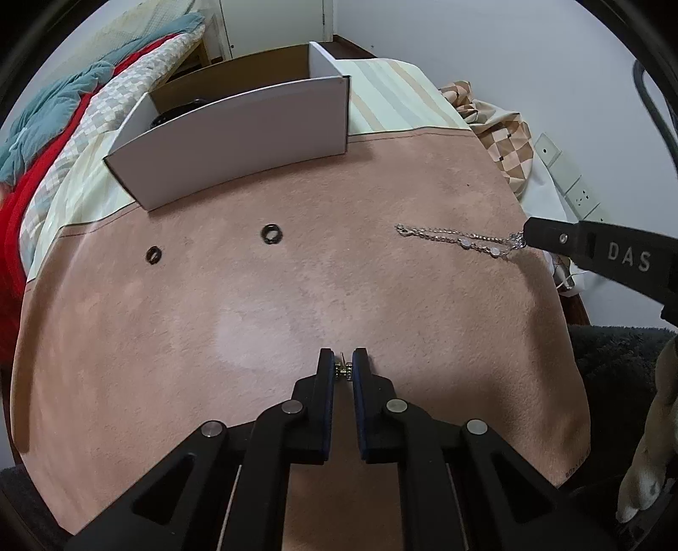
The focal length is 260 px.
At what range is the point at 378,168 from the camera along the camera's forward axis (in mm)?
181

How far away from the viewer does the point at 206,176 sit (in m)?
0.16

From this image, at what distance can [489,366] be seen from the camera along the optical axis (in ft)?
0.41

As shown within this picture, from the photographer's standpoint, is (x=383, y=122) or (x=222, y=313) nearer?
(x=222, y=313)

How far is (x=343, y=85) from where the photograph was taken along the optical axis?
5.05 inches

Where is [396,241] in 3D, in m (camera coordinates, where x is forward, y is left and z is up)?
(0.156, -0.035, 0.029)

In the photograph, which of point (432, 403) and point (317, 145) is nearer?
point (432, 403)

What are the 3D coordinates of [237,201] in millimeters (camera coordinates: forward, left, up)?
(169, 74, 62)

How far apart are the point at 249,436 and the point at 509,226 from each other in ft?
0.68

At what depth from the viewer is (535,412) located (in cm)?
11.3

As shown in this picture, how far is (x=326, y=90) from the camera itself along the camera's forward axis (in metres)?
0.13

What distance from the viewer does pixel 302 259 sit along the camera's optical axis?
0.15 metres

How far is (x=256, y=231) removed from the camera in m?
0.16

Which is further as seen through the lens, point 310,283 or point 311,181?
point 311,181

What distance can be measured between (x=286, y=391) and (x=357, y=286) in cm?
6.8

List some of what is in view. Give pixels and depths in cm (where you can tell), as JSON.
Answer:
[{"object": "small gold earring", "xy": [343, 370], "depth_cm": 12.5}, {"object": "open white box", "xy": [237, 144], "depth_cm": 15.0}, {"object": "pink cloth", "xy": [254, 322], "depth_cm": 13.6}, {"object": "silver chain bracelet", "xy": [458, 240]}]

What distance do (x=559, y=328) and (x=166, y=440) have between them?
0.27 m

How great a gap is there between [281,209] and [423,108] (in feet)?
0.66
